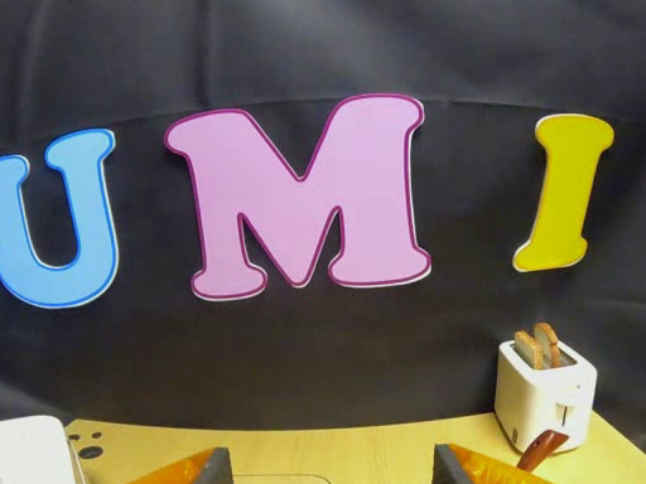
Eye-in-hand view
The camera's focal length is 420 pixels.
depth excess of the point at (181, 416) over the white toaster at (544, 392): 19.5cm.
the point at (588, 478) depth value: 40.7cm.
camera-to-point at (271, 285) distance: 58.6cm.
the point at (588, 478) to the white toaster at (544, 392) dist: 18.3cm.
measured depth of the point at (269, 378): 64.8cm.
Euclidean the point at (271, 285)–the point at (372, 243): 16.2cm.
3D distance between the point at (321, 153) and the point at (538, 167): 33.8cm.
